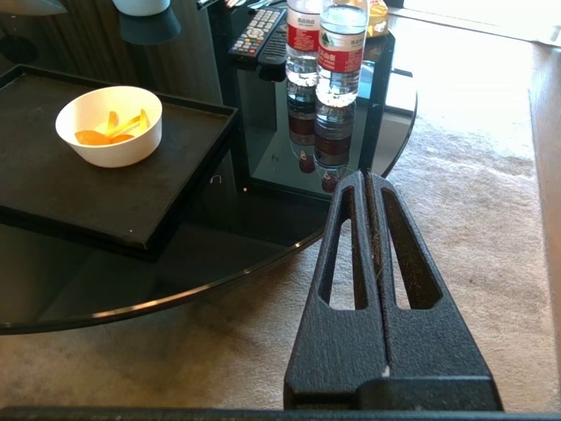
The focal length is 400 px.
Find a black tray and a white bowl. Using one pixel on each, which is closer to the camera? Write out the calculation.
Black tray: at (15, 178), depth ≈ 46.1 cm
White bowl: at (83, 114), depth ≈ 51.1 cm
Depths: 46.1 < 51.1
Closer to the camera: black tray
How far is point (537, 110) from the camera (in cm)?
142.9
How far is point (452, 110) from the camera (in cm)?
139.1
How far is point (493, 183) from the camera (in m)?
1.165
